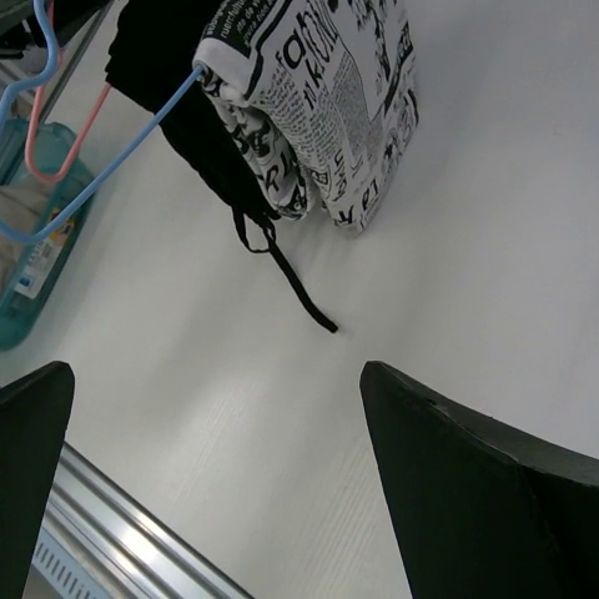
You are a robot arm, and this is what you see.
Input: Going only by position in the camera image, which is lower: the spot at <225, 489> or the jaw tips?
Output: The spot at <225, 489>
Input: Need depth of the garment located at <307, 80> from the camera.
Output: About 0.323 meters
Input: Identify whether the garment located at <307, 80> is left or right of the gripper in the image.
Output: Right
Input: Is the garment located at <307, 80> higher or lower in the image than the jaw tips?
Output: Higher
